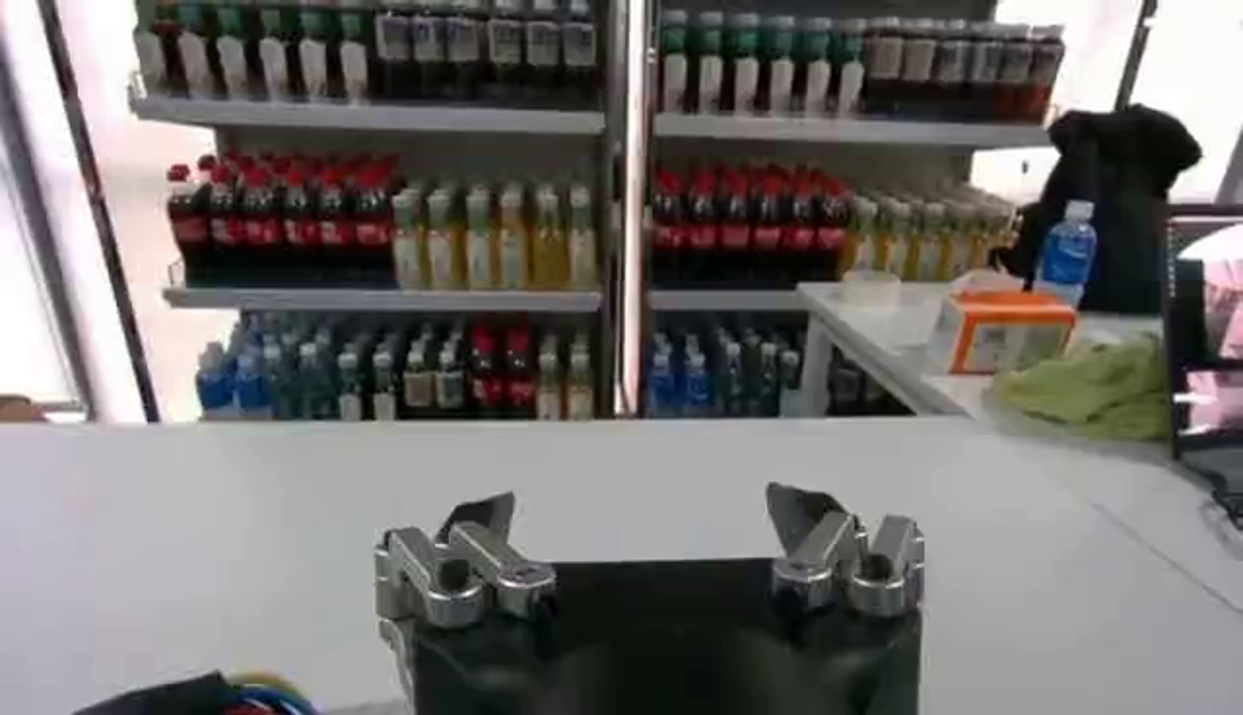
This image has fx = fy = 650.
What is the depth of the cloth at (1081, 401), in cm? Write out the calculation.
Actual size ~ 10.1 cm
Endpoints: (1081, 344), (1081, 434)
Size in pixels = 434 - 344 = 90 px
Depth = focal length * actual size / size in pixels = 650 * 10.1 / 90 = 72.9 cm
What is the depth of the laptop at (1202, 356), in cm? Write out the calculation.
Actual size ~ 26.3 cm
Endpoints: (1202, 206), (1202, 475)
Size in pixels = 475 - 206 = 269 px
Depth = focal length * actual size / size in pixels = 650 * 26.3 / 269 = 63.6 cm
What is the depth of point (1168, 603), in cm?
43.4
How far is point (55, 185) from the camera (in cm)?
177.4
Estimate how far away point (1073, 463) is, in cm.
61.5
